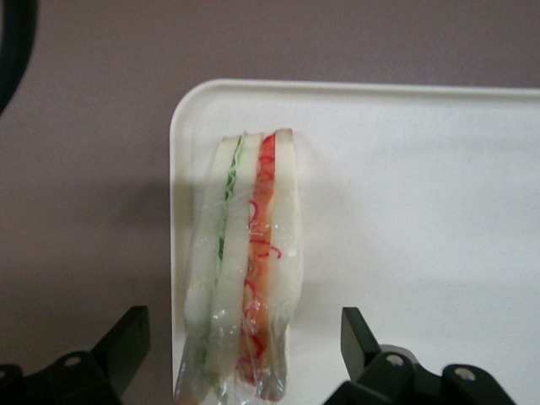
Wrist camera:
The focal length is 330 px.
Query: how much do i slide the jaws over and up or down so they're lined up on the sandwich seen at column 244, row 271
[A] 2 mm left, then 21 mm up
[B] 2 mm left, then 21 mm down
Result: A
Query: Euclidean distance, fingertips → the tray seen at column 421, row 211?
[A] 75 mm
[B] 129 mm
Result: B
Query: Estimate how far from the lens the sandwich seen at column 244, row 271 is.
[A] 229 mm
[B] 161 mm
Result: B
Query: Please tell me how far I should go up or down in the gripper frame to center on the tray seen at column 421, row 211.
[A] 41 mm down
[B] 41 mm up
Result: B
